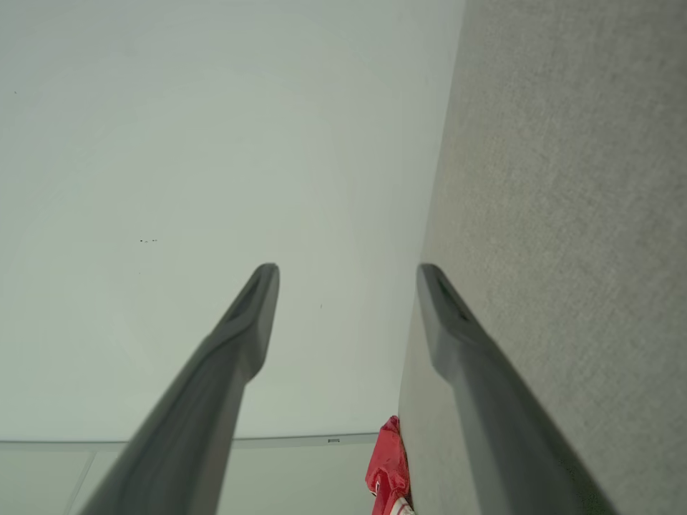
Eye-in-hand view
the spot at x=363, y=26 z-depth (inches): 19.7
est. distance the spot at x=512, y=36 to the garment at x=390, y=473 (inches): 24.4
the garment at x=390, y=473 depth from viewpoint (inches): 22.8
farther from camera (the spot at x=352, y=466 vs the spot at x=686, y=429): spot at x=352, y=466
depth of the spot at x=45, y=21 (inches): 19.1
